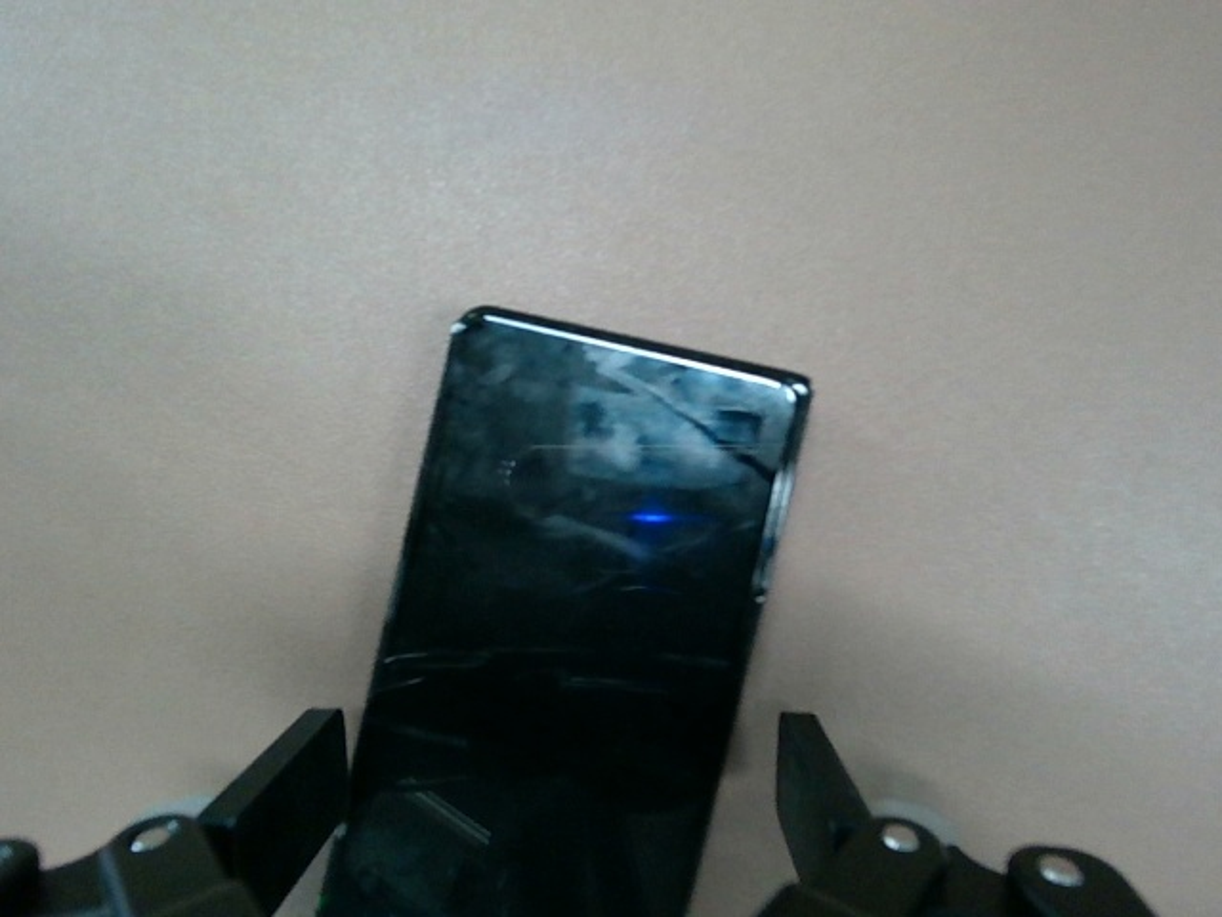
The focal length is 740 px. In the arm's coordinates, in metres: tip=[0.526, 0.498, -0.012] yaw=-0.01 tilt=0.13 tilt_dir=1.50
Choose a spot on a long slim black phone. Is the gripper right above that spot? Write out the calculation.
Long slim black phone: pixel (608, 472)
Going straight down, the gripper lands at: (567, 730)
Gap right in the image ≈ 0.009 m
Gap up in the image ≈ 0.057 m
Image right, in the arm's axes = (cos(yaw), sin(yaw)) = (cos(-0.01), sin(-0.01)) = (1.000, -0.010)
Image up, in the arm's axes = (-sin(yaw), cos(yaw)) = (0.010, 1.000)
Move = gap right × image right + gap up × image up = 0.009 × (1.000, -0.010) + 0.057 × (0.010, 1.000) = (0.010, 0.057) m
Goal = tip + move = (0.526, 0.498) + (0.010, 0.057) = (0.536, 0.555) m
Length of the move = √(0.010² + 0.057²) = 0.058 m
Lined up (within 0.02 m)? 0.058 ≥ 0.02, so no
